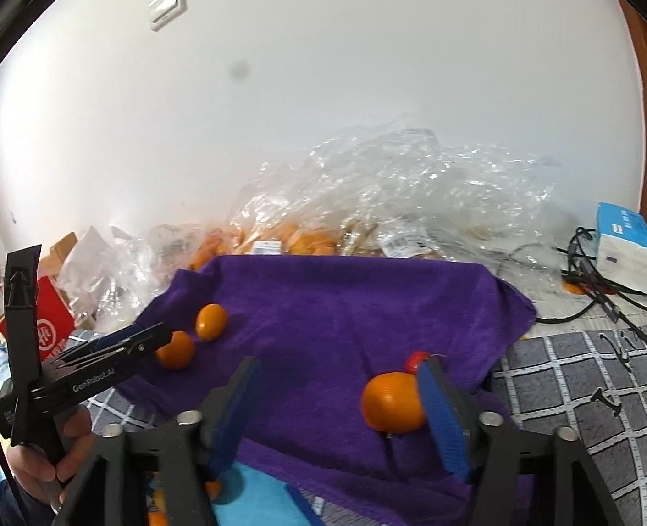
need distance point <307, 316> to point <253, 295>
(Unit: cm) 8.6
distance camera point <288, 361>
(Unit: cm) 22.7
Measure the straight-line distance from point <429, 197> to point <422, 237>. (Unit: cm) 5.9
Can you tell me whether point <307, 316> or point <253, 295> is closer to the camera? point <307, 316>
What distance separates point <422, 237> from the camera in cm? 28.8
